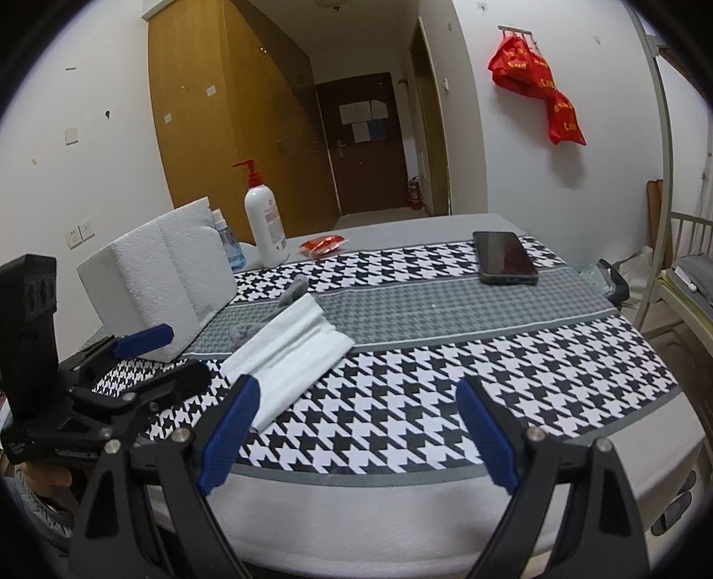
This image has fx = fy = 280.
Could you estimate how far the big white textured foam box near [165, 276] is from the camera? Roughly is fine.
26 centimetres
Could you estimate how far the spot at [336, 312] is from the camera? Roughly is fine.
31 centimetres
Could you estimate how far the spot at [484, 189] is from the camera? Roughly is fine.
121 centimetres
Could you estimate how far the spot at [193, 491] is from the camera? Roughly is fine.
5 centimetres
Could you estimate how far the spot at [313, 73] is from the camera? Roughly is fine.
279 centimetres
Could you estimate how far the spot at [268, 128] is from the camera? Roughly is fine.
160 centimetres
